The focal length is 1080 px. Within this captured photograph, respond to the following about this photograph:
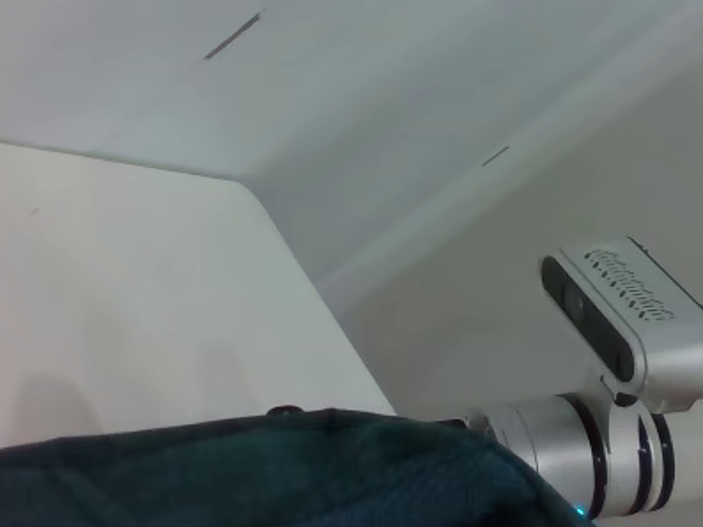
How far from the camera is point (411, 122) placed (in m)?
1.00

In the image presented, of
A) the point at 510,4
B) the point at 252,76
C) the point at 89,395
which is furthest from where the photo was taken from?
the point at 510,4

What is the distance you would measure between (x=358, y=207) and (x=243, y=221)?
0.33 m

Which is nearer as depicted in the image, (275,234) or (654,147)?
(275,234)

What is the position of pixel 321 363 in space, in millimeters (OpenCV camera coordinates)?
(-23, 76, 822)

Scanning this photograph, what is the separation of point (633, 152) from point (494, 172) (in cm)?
25.0

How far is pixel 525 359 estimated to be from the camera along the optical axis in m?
1.60

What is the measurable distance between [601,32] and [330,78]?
1.286ft

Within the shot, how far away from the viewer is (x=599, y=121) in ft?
4.81

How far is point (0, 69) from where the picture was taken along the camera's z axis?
0.55m

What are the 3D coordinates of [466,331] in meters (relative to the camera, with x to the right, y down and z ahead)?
(0.172, 0.102, 1.613)

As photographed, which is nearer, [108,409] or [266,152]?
[108,409]

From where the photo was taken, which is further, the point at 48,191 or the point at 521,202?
the point at 521,202

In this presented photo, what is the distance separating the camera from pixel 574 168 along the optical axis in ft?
5.06

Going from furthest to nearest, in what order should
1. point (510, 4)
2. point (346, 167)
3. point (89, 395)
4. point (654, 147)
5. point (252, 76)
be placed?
point (654, 147), point (346, 167), point (510, 4), point (252, 76), point (89, 395)

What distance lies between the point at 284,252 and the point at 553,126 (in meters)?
0.56

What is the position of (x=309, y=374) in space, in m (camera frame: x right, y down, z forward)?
(-0.031, 0.080, 0.789)

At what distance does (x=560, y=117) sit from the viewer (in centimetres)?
131.7

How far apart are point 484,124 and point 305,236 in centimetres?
22.6

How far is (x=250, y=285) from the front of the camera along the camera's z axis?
2.618ft

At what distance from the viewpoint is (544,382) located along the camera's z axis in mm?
1592

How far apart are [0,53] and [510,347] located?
1161 mm

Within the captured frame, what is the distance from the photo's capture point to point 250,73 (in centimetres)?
71.3
